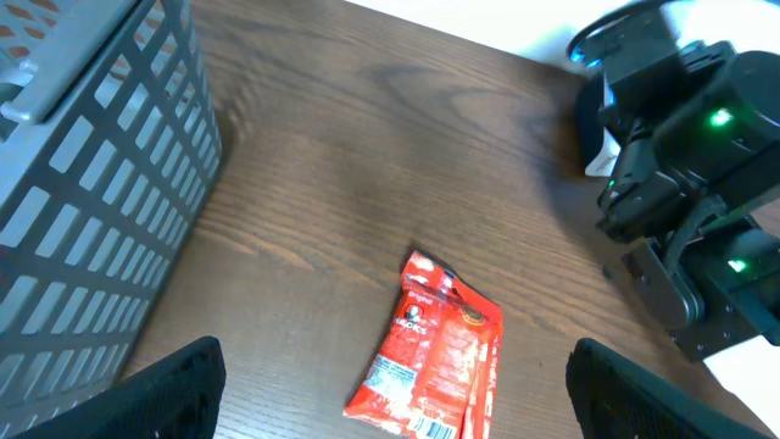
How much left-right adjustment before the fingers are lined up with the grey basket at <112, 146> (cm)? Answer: left by 14.3
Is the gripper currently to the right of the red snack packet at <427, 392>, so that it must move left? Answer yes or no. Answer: no
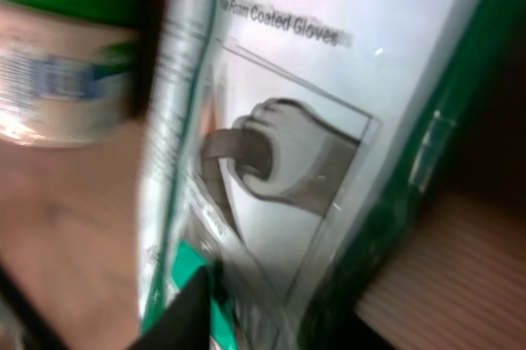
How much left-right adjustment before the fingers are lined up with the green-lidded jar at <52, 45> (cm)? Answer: left by 8.3
